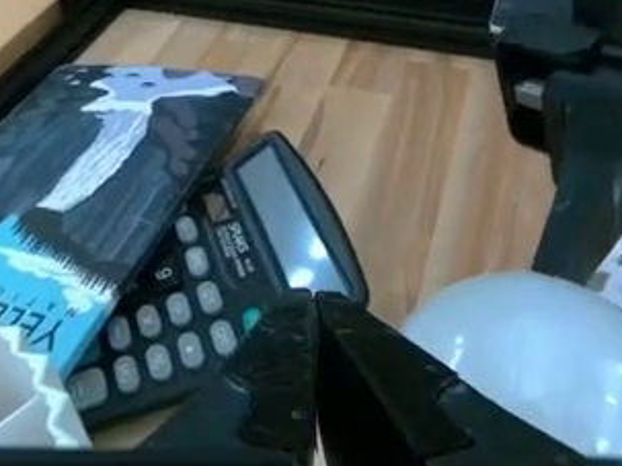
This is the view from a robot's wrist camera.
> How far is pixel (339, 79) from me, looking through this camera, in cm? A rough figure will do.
44 centimetres.
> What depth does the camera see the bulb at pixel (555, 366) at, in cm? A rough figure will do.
12 centimetres.
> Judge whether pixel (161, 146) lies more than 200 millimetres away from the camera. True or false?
True.
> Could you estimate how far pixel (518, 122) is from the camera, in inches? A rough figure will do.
10 inches.
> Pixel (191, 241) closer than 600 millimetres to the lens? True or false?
True.
